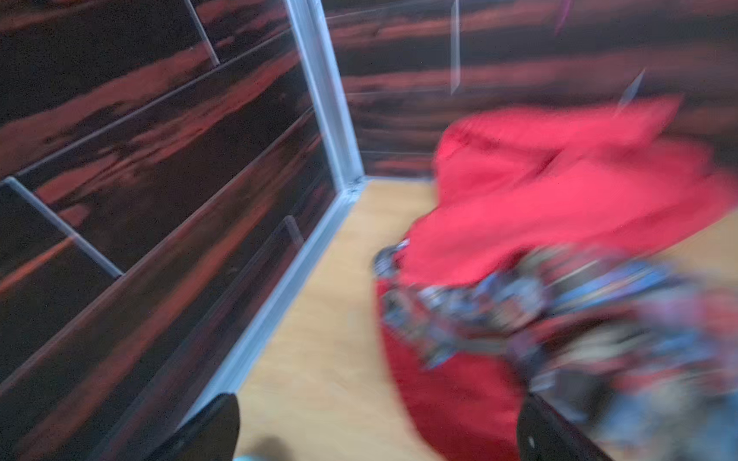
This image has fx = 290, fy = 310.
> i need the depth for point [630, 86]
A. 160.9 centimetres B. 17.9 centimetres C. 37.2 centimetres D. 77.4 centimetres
C.
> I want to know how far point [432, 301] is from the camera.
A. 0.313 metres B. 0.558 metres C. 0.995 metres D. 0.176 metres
A.
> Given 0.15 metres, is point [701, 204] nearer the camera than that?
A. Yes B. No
B.
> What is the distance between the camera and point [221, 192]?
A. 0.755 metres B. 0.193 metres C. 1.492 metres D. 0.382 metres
D.
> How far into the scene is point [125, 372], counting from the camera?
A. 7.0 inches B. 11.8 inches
B.
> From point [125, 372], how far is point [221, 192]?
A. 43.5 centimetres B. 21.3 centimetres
B.
